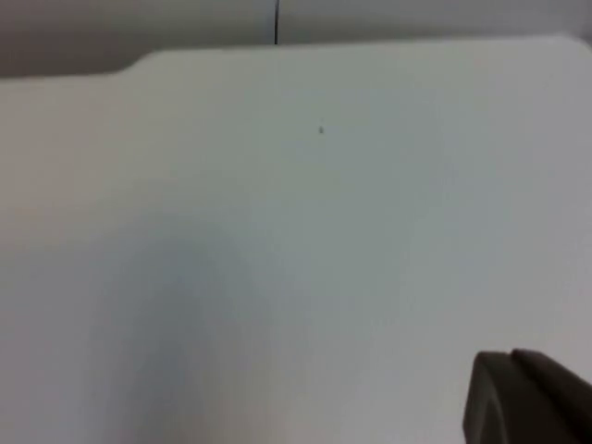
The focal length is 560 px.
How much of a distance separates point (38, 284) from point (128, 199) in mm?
105

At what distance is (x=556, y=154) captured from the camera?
1.863 feet

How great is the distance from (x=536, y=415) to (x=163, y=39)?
2.077 feet

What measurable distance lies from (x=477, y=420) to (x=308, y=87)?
0.519 meters

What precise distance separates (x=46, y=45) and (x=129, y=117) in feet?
0.510

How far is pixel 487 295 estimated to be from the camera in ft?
1.609

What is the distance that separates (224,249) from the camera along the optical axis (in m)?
0.498

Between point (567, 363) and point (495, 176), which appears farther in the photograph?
point (495, 176)

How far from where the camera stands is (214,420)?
430mm

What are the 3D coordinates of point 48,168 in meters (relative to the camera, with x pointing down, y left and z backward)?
(-0.065, 0.229, -0.528)

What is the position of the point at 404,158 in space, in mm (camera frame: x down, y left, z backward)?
(-78, -108, -556)

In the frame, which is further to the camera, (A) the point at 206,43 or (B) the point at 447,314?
(A) the point at 206,43

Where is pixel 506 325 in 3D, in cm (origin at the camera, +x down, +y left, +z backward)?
(7.3, -17.8, -47.9)

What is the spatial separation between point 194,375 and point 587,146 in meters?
0.444

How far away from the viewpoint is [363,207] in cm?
52.7

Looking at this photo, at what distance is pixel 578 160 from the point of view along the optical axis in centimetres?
56.6

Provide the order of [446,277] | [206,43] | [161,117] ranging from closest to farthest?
[446,277] → [161,117] → [206,43]

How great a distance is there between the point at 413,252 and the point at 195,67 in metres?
0.301

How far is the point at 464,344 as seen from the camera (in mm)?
468

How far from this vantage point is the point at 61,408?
1.406 feet

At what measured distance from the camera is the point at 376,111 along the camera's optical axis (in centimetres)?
58.3

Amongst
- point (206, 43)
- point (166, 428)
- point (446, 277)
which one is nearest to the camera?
point (166, 428)

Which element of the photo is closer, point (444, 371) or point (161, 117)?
point (444, 371)
